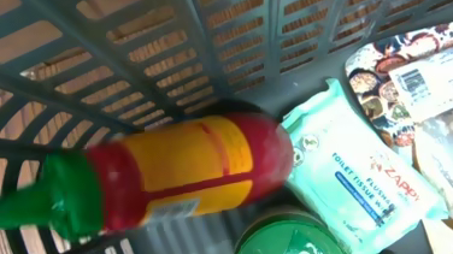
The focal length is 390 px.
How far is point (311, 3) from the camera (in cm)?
18.4
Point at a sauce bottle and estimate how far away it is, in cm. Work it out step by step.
Position in the image: (175, 170)
Endpoints: (126, 136), (143, 221)
Span in the image = sqrt((143 - 126)^2 + (221 - 136)^2) = 87 px
True span ≈ 4.2 cm
Distance from the camera = focal length * true span / span in the image = 390 * 4.2 / 87 = 18.8 cm
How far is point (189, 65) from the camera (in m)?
0.204
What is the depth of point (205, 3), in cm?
14.9
